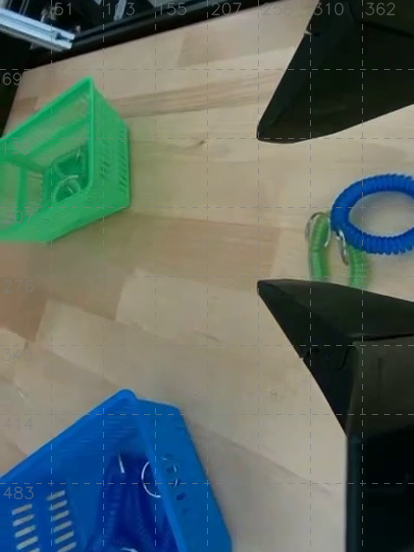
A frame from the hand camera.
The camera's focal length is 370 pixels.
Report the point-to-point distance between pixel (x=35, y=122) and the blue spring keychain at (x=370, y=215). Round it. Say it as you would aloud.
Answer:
Thirty-three centimetres.
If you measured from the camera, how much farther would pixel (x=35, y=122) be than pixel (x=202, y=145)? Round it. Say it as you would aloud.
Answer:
Five centimetres.
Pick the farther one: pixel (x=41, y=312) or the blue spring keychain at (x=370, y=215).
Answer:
Pixel (x=41, y=312).
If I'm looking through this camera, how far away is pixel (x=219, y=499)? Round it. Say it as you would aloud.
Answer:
Twenty-five centimetres.
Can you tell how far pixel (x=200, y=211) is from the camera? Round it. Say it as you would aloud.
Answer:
Thirty centimetres.
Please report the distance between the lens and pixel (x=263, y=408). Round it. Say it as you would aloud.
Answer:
Twenty-four centimetres.
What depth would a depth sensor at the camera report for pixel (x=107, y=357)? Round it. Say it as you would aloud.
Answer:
Thirty-three centimetres.
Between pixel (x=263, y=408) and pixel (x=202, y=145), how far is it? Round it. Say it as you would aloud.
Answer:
Twenty-one centimetres.
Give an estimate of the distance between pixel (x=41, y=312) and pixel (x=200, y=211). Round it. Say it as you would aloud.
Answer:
Twenty-one centimetres.
